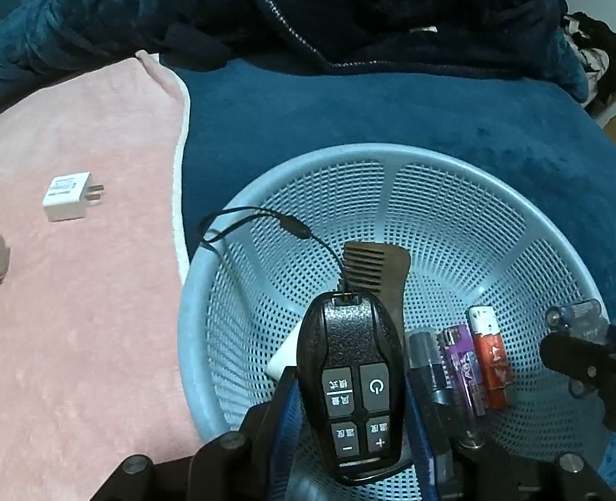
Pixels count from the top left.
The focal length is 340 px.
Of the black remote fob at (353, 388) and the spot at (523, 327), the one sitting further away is the spot at (523, 327).
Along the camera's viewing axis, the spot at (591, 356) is 10 cm out.
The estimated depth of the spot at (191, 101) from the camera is 40 cm.
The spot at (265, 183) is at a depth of 19 cm.
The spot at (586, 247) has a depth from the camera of 29 cm.
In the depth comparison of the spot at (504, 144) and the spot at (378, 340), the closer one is the spot at (378, 340).
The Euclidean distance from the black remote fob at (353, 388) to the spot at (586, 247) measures 36 cm.
